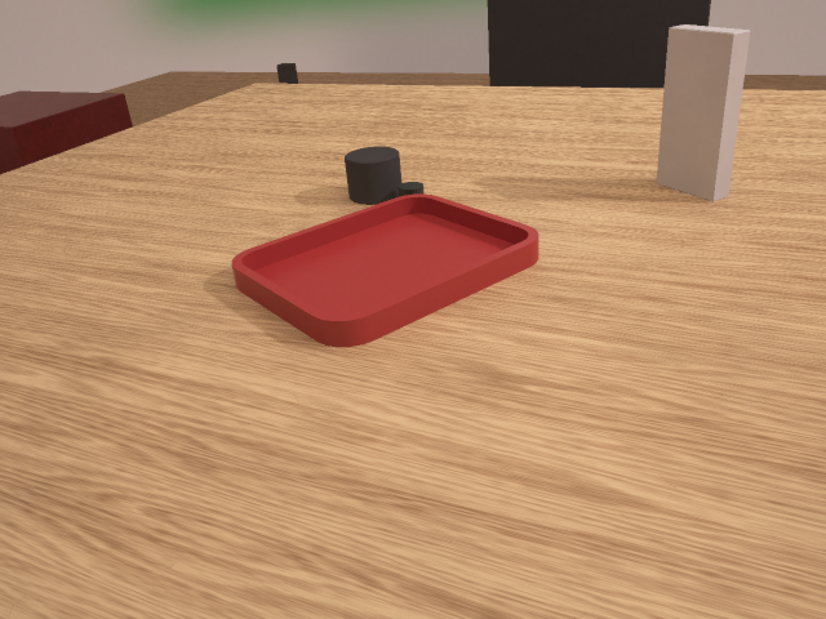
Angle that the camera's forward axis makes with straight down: 62 degrees
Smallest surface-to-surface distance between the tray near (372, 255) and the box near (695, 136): 15.9 cm
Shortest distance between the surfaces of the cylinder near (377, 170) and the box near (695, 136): 21.0 cm
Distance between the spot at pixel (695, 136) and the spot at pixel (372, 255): 26.2 cm
